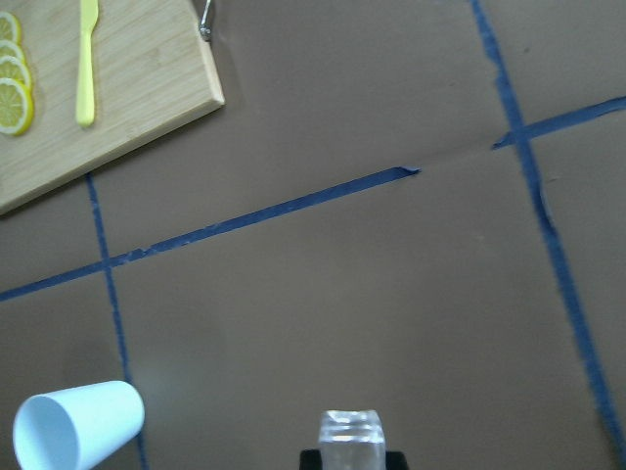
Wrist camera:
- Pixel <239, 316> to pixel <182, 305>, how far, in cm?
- 6.1 cm
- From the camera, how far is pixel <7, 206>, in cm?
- 49.1 cm
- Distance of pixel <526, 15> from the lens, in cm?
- 32.1 cm
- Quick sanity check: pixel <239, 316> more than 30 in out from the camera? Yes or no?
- no
